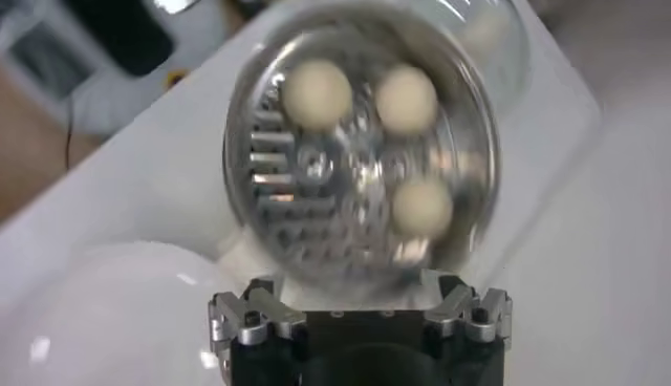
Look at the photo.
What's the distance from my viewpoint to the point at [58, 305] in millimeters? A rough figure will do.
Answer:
Around 426 mm.
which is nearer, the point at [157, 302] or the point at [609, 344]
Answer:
The point at [157, 302].
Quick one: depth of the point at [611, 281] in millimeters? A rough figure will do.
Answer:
Around 699 mm.
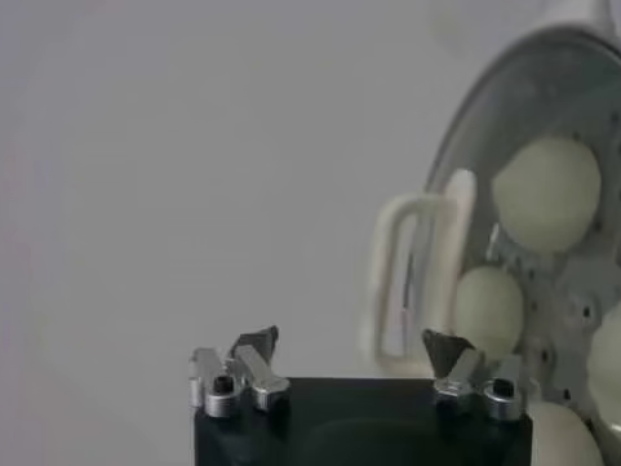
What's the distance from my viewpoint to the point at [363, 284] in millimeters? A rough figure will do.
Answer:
Around 598 mm.
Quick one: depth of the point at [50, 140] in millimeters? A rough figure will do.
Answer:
Around 585 mm.
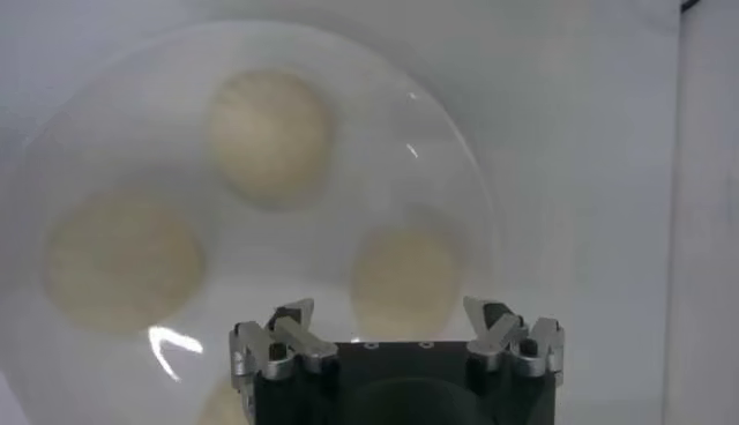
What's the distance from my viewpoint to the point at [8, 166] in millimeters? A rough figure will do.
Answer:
Around 231 mm.
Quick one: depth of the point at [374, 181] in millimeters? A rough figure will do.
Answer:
Around 280 mm.
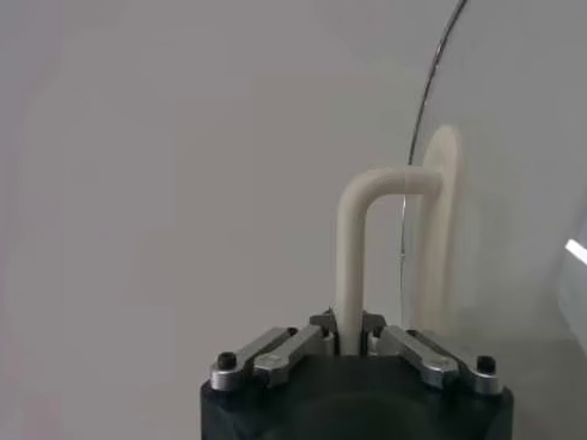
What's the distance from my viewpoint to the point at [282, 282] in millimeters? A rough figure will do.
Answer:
Around 724 mm.
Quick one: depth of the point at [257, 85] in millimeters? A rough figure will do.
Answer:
Around 566 mm.
